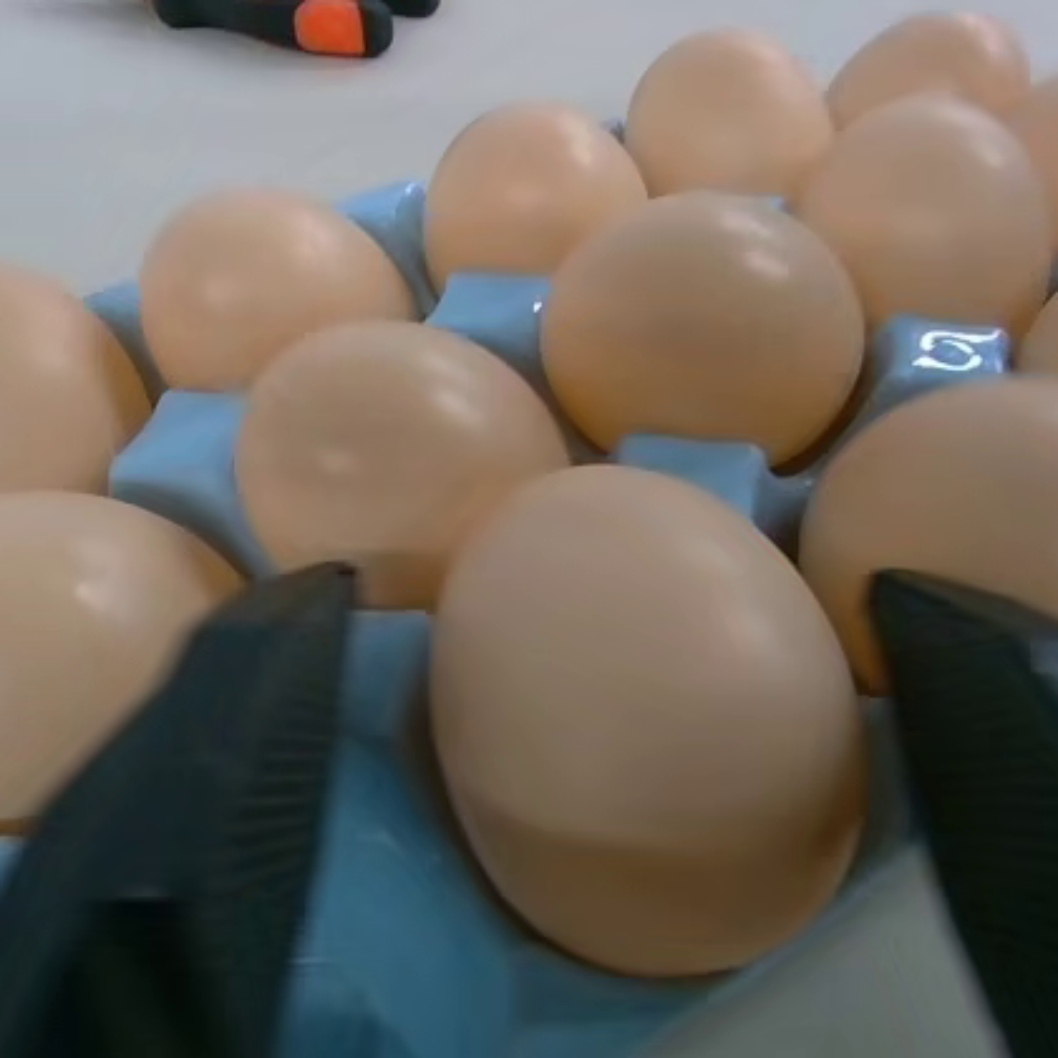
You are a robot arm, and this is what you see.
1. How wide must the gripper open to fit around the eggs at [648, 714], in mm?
38 mm.
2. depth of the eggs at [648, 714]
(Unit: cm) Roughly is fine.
8 cm.
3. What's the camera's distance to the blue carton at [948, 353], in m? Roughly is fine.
0.13 m.
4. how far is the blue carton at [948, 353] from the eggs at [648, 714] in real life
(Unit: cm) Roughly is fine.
8 cm.
